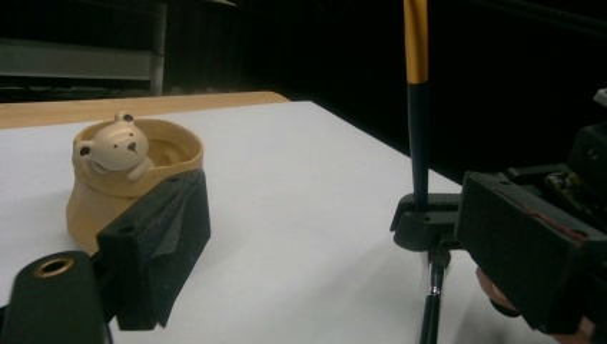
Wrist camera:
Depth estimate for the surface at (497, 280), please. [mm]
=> 78
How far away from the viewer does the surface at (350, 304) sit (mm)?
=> 243
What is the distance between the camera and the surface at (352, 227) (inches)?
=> 13.0
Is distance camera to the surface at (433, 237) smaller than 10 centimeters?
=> No
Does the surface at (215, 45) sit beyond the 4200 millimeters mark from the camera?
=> No
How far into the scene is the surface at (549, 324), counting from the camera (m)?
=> 0.064
